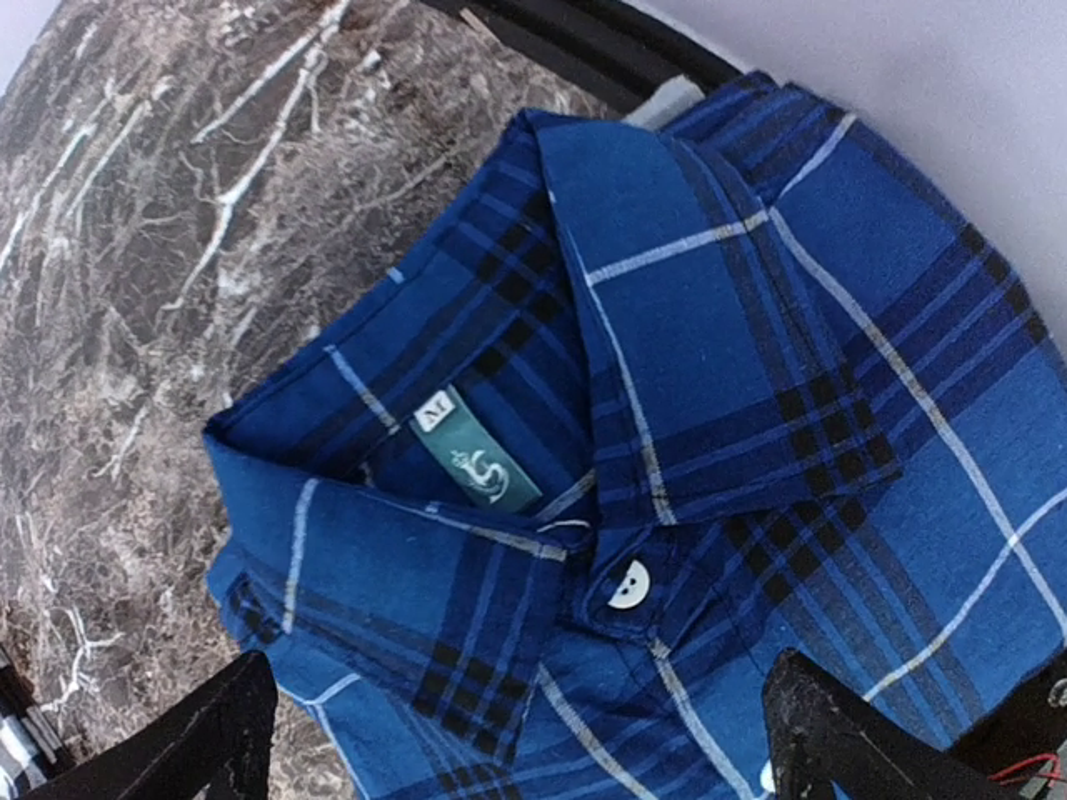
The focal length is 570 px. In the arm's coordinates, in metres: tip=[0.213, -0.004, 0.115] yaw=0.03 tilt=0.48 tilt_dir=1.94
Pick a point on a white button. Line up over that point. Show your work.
White button: at (631, 592)
Spot straight below the gripper: (548, 615)
Gap right in the picture: about 0.019 m
Gap up in the picture: about 0.006 m
Picture right, in the arm's axes = (cos(yaw), sin(yaw)) = (cos(0.03), sin(0.03)) = (1.000, 0.030)
Picture up, in the arm's axes = (-sin(yaw), cos(yaw)) = (-0.030, 1.000)
Move = gap right * picture right + gap up * picture up = 0.019 * (1.000, 0.030) + 0.006 * (-0.030, 1.000) = (0.019, 0.007) m
Target = tip + move = (0.213, -0.004) + (0.019, 0.007) = (0.232, 0.003) m
Length of the move = sqrt(0.019^2 + 0.007^2) = 0.02025 m
Lined up to begin with (within 0.02 m)? 0.02025 >= 0.02, so no
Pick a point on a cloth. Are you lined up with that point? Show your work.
Cloth: at (769, 382)
Spot straight below the gripper: (548, 615)
Gap right in the picture: about 0.053 m
Gap up in the picture: about 0.056 m
Picture right, in the arm's axes = (cos(yaw), sin(yaw)) = (cos(0.03), sin(0.03)) = (1.000, 0.030)
Picture up, in the arm's axes = (-sin(yaw), cos(yaw)) = (-0.030, 1.000)
Move = gap right * picture right + gap up * picture up = 0.053 * (1.000, 0.030) + 0.056 * (-0.030, 1.000) = (0.051, 0.058) m
Target = tip + move = (0.213, -0.004) + (0.051, 0.058) = (0.264, 0.054) m
Length of the move = sqrt(0.051^2 + 0.058^2) = 0.077 m
Lined up (within 0.02 m)? 0.077 >= 0.02, so no
